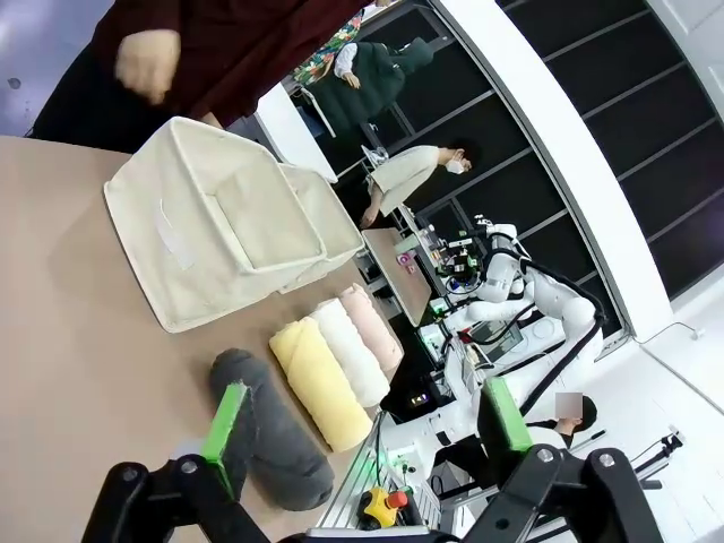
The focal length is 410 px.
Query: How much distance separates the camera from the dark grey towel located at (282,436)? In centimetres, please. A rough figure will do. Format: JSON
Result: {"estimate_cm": 44}
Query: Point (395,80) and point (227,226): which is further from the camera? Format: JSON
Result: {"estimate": "point (395,80)"}
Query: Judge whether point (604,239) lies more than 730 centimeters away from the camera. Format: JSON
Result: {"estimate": false}
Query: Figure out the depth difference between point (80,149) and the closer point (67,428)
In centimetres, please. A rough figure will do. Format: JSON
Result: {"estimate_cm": 17}
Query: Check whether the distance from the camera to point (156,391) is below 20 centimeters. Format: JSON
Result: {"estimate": false}
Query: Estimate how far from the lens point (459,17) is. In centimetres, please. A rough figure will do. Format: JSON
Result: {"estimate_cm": 428}
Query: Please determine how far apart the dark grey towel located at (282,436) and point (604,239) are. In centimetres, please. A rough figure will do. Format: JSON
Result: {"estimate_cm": 473}
